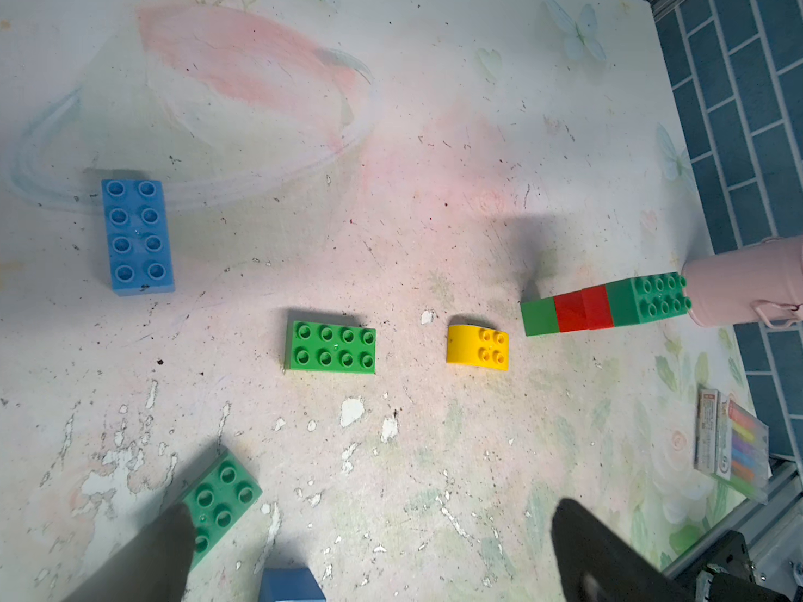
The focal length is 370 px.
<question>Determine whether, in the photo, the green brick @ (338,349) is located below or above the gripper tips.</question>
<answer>above</answer>
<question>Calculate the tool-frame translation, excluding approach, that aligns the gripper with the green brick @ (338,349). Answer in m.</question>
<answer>0.024m to the left, then 0.060m down</answer>
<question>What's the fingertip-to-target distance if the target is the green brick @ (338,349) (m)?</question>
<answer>~0.167m</answer>
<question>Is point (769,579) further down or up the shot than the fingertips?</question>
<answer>down</answer>
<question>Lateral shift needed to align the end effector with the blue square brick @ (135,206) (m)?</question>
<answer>0.143m to the left</answer>
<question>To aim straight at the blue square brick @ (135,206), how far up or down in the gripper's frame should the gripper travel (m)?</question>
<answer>0.035m up</answer>
